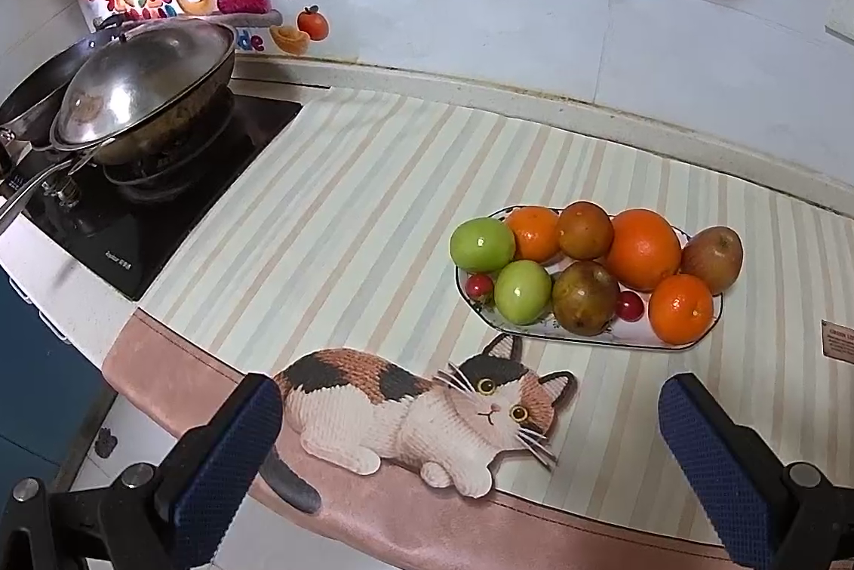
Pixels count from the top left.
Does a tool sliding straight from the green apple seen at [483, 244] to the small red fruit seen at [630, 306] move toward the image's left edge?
No.
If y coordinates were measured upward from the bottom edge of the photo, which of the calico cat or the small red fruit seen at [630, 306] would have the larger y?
The small red fruit.
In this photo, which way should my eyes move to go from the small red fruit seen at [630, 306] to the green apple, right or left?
Left.
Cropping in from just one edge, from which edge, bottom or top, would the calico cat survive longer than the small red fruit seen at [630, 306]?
Top.
